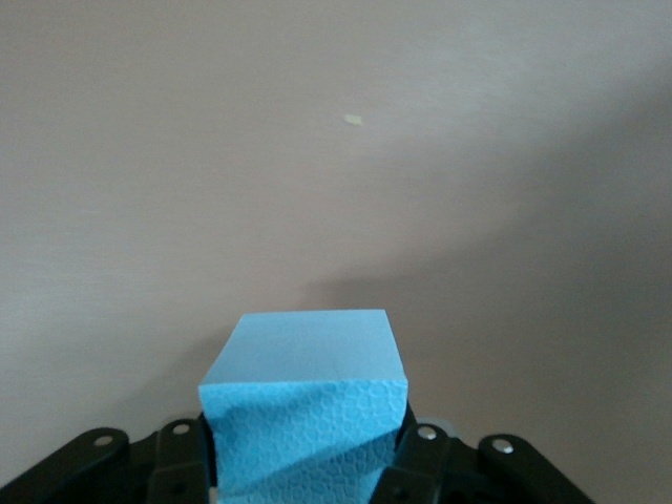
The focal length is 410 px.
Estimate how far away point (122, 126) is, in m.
0.215
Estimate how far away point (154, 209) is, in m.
0.219
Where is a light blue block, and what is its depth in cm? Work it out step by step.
Position in the image: (305, 391)
Edge pixels: (204, 410), (406, 405)
Apparent span = √((406 − 204)² + (410 − 405)²) = 202 px
Physical span ≈ 5.9 cm
Distance from the camera = focal length × physical span / apparent span = 410 × 5.9 / 202 = 12.0 cm
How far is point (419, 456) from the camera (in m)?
0.103
